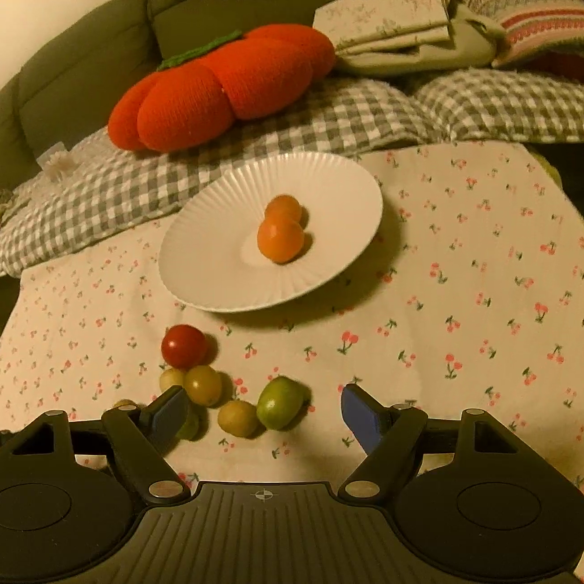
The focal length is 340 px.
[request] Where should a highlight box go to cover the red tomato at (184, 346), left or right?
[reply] Left
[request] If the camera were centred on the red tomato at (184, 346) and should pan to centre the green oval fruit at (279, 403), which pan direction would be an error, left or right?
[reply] Left
